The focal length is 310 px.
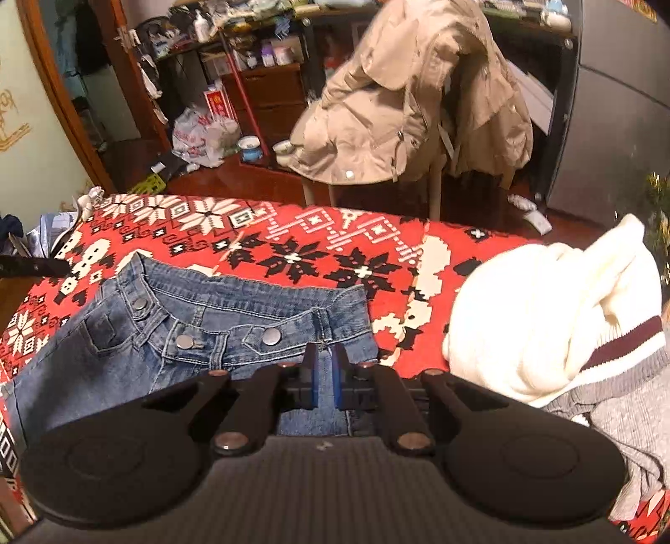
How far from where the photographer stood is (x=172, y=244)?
413mm

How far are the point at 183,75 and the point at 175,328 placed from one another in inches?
93.84

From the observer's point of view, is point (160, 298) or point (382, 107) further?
point (382, 107)

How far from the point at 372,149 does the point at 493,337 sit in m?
0.57

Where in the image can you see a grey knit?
[628, 418]

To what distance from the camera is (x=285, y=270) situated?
34.9 centimetres

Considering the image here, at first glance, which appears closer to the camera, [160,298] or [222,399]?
[222,399]

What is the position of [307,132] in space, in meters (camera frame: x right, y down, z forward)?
(-0.041, -0.338, 0.677)

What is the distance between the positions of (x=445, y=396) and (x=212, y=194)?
5.160 feet

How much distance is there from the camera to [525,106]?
1.891 ft

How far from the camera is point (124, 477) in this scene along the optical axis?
37 millimetres

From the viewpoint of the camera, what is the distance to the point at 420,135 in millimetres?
549

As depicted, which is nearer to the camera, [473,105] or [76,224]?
[473,105]

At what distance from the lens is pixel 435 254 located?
0.33 metres

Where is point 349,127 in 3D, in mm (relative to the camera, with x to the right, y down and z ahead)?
(56, -341, 655)

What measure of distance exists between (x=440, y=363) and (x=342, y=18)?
4.286 feet

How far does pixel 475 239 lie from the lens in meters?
0.33

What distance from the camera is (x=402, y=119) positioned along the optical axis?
571mm
